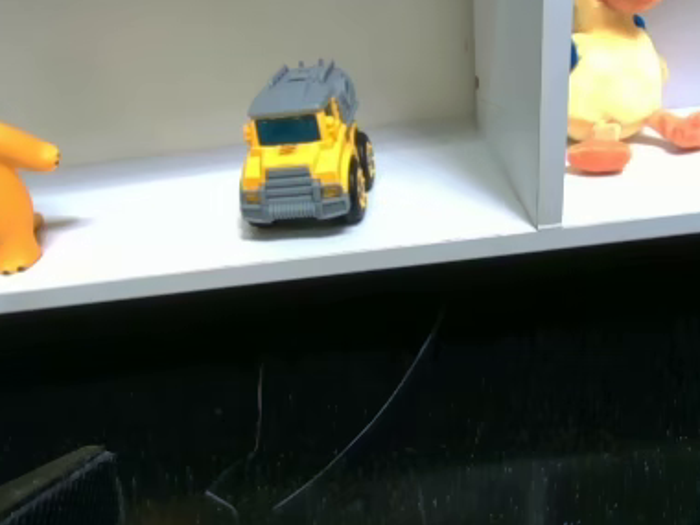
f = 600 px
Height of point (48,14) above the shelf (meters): 0.106
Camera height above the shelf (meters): 0.143
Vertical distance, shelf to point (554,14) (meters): 0.094
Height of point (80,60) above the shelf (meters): 0.074
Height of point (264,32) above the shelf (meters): 0.075
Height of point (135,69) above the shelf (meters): 0.063
